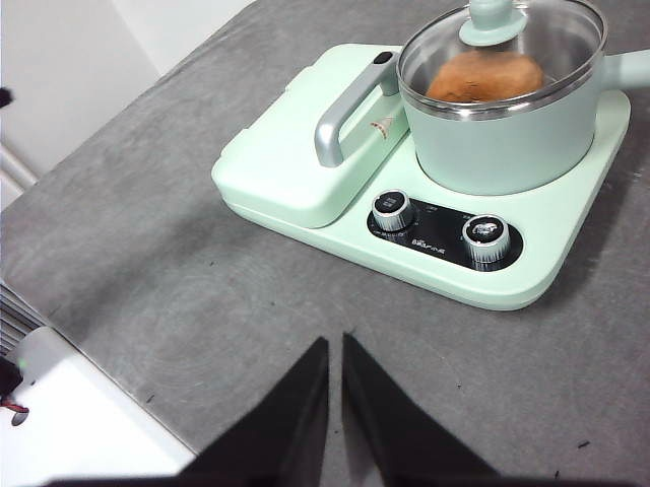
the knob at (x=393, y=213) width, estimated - 3.2 cm.
